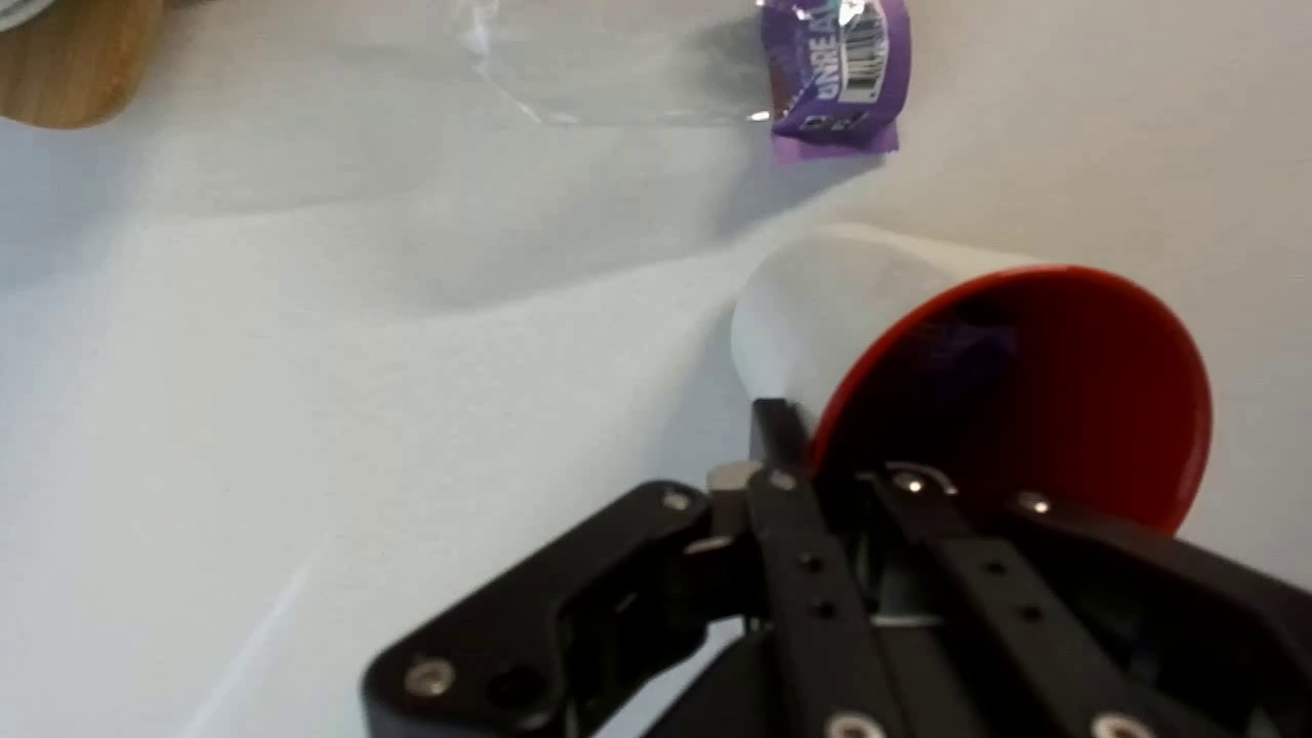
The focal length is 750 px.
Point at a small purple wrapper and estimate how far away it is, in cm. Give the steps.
Location: (835, 39)
Opposite edges: (771, 79), (908, 79)
Apparent size = 908 - 771 = 137 px
True size ≈ 4.1 cm
Depth = focal length * true size / apparent size = 750 * 4.1 / 137 = 22.4 cm
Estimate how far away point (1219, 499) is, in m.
0.295
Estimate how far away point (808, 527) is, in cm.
11.1
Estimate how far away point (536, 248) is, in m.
0.246
